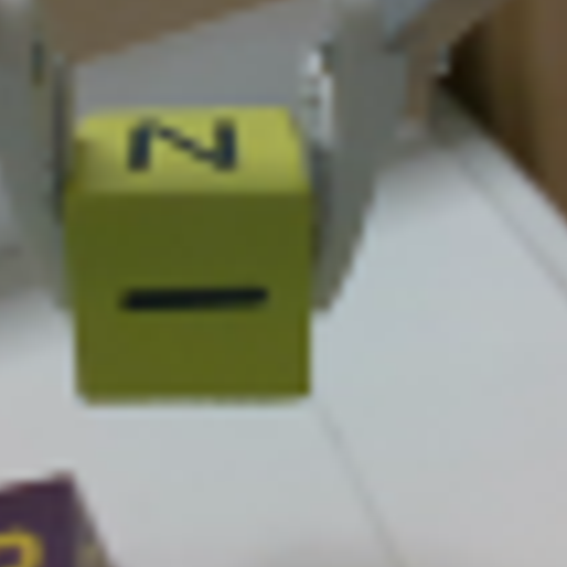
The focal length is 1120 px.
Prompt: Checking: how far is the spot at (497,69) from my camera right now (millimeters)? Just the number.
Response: 352

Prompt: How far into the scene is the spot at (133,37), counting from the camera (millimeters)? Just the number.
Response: 293

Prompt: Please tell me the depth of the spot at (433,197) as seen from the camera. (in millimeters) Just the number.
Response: 334

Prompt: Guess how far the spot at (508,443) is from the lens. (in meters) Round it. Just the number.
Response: 0.27

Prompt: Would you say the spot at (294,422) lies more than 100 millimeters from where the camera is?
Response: yes

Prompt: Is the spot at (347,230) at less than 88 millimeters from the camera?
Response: no

